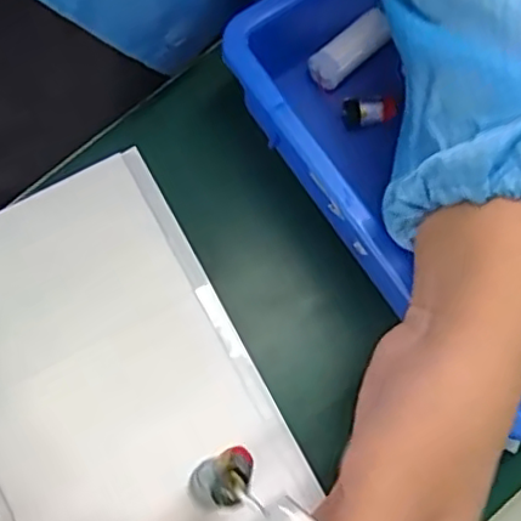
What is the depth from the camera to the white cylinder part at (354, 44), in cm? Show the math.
Opposite edges: (313, 80), (385, 18)
Actual span parallel to the image plane ≈ 5.2 cm
Span in pixels = √((385 - 313)² + (80 - 18)²) = 95 px
Focal length ≈ 710 px
Depth = focal length × actual span / span in pixels = 710 × 5.2 / 95 = 38.9 cm
